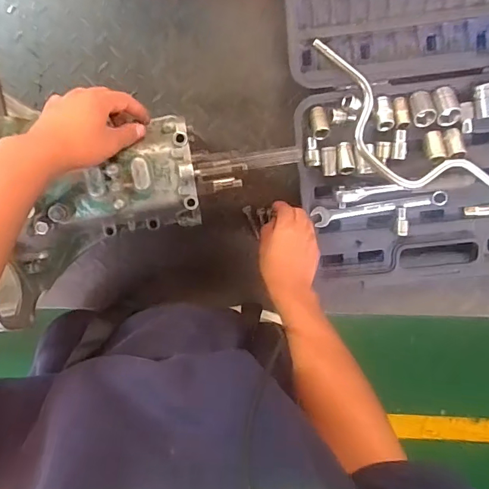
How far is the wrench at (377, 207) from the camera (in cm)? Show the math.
Edge pixels: (311, 218), (447, 200)
Real size across the line of sight ≈ 19.7 cm
Apparent size = √((447 − 311)² + (218 − 200)²) = 137 px
Focal length ≈ 430 px
Depth = focal length × real size / apparent size = 430 × 19.7 / 137 = 61.8 cm
